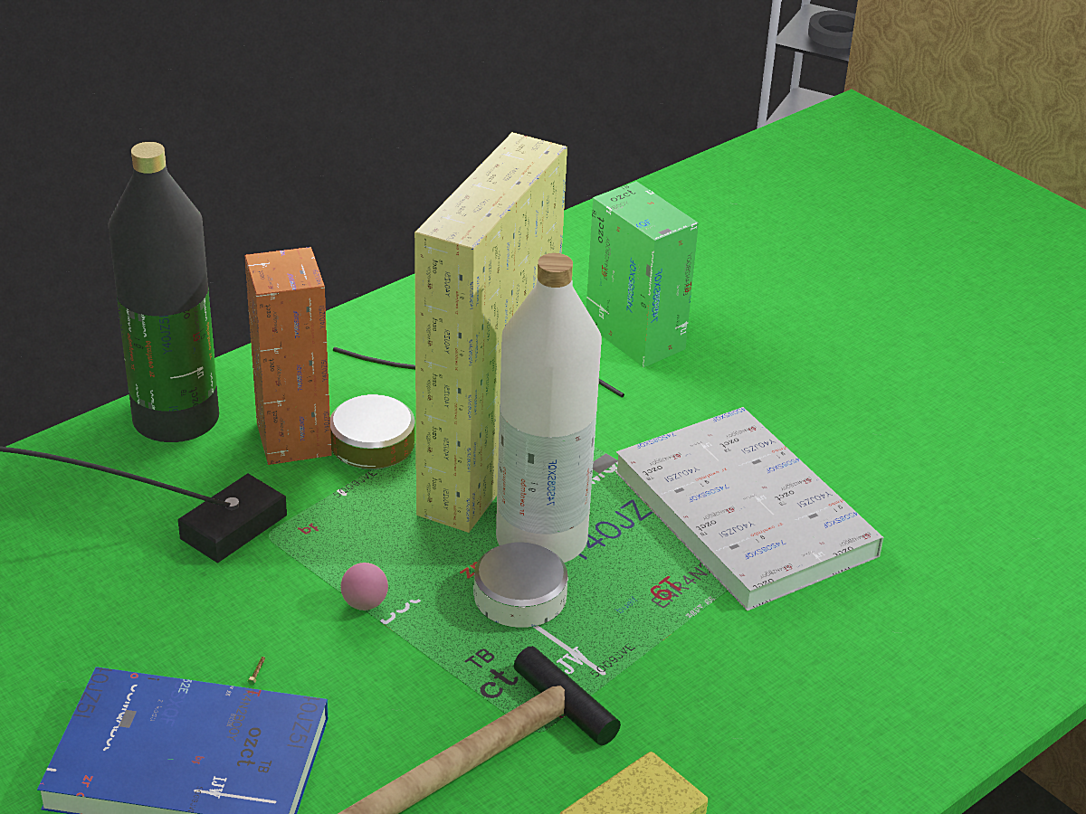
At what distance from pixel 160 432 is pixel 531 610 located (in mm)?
452

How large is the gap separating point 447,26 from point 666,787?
3426mm

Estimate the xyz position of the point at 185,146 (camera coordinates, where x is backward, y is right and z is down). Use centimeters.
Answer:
(-415.3, -79.6, -58.0)

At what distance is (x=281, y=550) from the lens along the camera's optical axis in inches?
68.95

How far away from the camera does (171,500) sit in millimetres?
1802

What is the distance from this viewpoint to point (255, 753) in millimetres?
1519

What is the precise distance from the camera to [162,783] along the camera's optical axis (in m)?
1.491

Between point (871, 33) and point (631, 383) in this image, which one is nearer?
point (631, 383)

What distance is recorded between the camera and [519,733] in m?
1.557

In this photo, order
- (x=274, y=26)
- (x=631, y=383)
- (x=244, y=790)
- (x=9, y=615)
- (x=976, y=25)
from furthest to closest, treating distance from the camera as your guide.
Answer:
1. (x=274, y=26)
2. (x=976, y=25)
3. (x=631, y=383)
4. (x=9, y=615)
5. (x=244, y=790)

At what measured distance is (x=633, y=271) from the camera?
195.3cm

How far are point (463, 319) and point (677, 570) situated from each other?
324mm

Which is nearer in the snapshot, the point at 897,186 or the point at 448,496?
the point at 448,496

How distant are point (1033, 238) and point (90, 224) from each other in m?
2.258

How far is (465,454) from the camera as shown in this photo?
172.2cm

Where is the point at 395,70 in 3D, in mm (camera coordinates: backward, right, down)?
(-4478, -354, -811)

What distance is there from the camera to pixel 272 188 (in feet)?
13.211

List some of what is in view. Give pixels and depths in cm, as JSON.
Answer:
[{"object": "can", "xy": [520, 584], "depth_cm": 167.4}, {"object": "hammer", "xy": [499, 735], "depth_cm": 154.6}]
